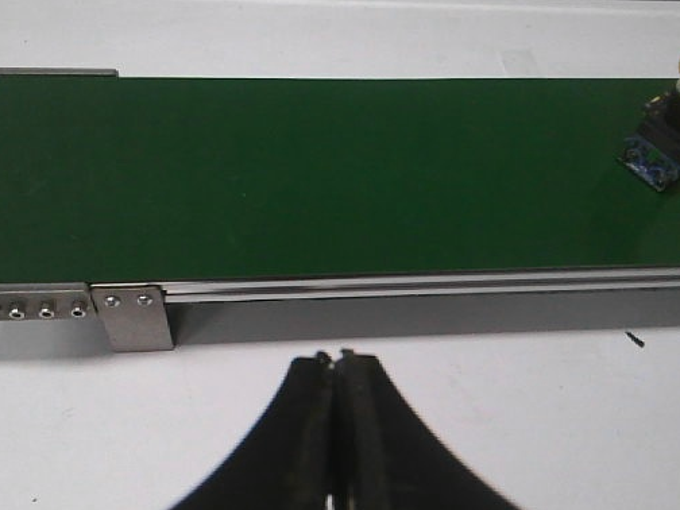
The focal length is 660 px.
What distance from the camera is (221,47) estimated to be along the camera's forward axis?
533mm

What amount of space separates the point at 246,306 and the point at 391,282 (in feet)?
0.35

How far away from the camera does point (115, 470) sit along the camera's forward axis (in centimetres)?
34.4

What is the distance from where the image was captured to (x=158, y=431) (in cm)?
35.7

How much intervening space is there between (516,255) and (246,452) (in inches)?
11.51

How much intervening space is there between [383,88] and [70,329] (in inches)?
9.47

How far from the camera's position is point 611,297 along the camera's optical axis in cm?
43.3

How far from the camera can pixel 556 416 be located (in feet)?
1.26

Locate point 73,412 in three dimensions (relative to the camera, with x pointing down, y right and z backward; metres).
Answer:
(0.085, -0.144, -0.359)

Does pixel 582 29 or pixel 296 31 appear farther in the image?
pixel 582 29

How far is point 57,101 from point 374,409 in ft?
1.17

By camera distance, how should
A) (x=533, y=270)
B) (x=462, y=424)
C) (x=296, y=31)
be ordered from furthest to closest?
(x=296, y=31), (x=462, y=424), (x=533, y=270)

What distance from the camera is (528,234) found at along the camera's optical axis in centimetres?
36.7

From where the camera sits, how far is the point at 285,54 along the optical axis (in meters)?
0.54

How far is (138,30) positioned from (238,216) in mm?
265

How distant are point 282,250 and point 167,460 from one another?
126mm

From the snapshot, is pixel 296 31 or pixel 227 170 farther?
pixel 296 31

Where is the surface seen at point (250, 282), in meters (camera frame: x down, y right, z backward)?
(0.014, -0.046, -0.335)

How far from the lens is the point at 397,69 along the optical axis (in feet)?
1.77

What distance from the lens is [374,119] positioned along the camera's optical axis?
1.331 feet

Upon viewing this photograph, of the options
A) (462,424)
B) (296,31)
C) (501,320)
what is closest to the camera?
(462,424)

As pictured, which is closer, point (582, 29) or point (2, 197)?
point (2, 197)

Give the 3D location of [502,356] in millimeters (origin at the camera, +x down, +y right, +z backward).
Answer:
(62, 98, -402)
